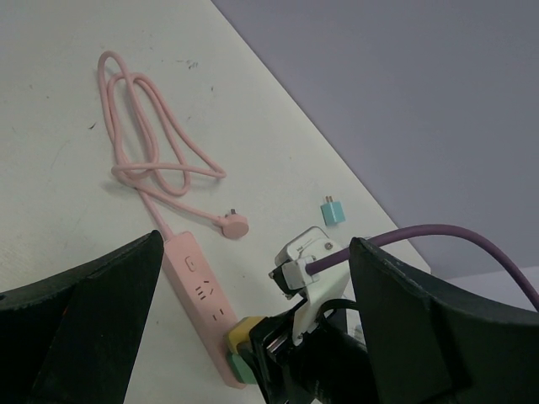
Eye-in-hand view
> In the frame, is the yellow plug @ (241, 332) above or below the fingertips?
below
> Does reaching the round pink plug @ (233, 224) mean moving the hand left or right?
left
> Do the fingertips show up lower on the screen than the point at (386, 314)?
no
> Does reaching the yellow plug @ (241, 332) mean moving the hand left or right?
left
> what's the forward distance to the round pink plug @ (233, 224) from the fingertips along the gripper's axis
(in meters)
0.190 m
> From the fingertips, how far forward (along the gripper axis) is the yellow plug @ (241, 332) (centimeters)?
3.7 cm
